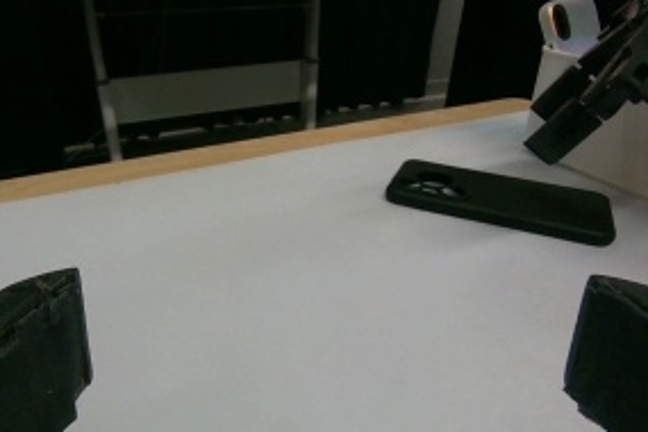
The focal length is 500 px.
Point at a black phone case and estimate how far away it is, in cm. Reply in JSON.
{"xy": [537, 208], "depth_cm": 36.9}
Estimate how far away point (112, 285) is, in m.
0.30
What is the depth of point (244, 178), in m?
0.43
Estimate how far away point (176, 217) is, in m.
0.37
